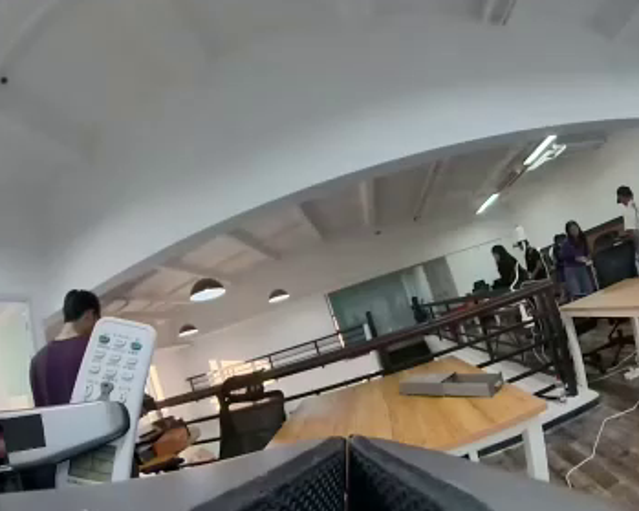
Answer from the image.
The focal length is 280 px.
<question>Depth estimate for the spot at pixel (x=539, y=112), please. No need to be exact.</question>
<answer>The spot at pixel (x=539, y=112) sits about 1.92 metres away.</answer>
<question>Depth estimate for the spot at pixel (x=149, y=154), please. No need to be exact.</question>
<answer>The spot at pixel (x=149, y=154) sits about 2.52 metres away.</answer>
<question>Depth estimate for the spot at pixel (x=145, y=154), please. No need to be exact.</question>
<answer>The spot at pixel (x=145, y=154) sits about 2.53 metres away.</answer>
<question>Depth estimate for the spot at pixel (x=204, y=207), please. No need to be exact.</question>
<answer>The spot at pixel (x=204, y=207) sits about 2.25 metres away.</answer>
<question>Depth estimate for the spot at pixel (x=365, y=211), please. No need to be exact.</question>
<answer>The spot at pixel (x=365, y=211) sits about 6.86 metres away.</answer>
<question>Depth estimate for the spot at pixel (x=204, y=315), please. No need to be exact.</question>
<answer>The spot at pixel (x=204, y=315) sits about 8.22 metres away.</answer>
